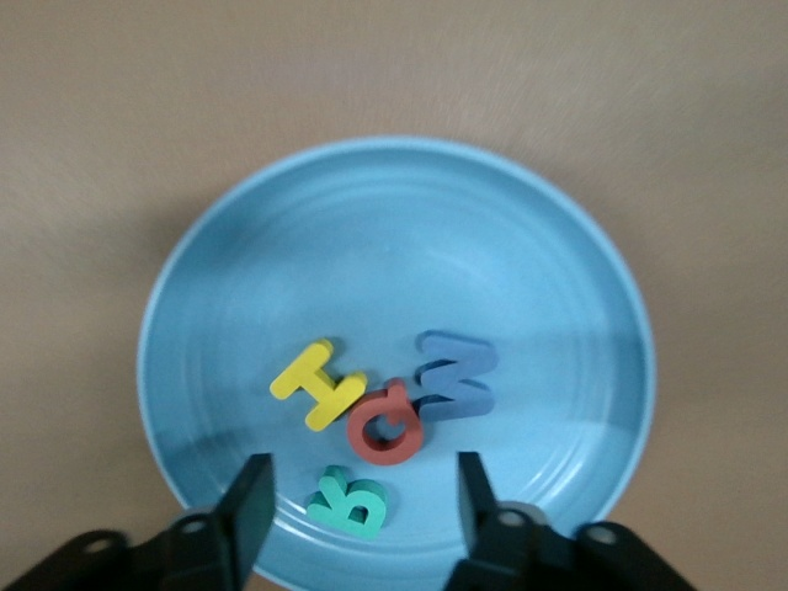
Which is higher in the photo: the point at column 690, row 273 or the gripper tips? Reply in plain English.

The point at column 690, row 273 is higher in the photo.

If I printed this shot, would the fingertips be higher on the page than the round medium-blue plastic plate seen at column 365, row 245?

No.

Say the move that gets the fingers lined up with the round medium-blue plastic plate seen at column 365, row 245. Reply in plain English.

The offset is 0.1 cm left and 7.7 cm up.

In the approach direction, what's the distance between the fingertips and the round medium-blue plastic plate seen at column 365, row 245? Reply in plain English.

Around 3.1 cm to go.

